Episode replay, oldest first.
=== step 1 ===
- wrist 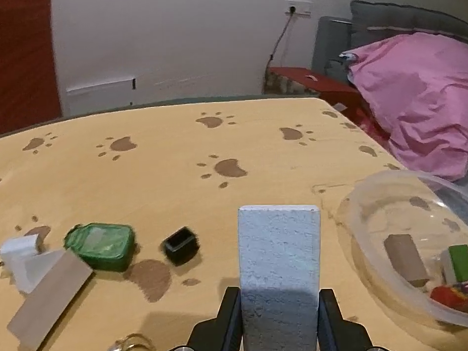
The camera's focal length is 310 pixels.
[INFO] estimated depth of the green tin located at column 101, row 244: 9.2 in
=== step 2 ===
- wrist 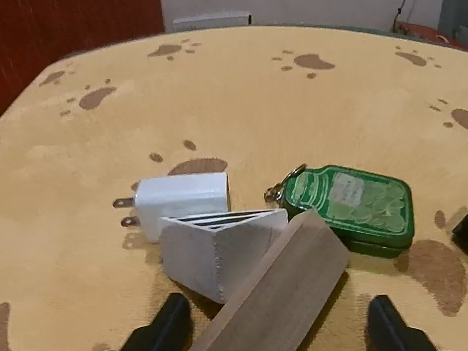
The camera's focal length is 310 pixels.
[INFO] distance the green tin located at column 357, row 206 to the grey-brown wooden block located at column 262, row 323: 2.8 in
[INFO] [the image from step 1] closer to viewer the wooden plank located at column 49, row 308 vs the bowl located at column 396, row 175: the wooden plank
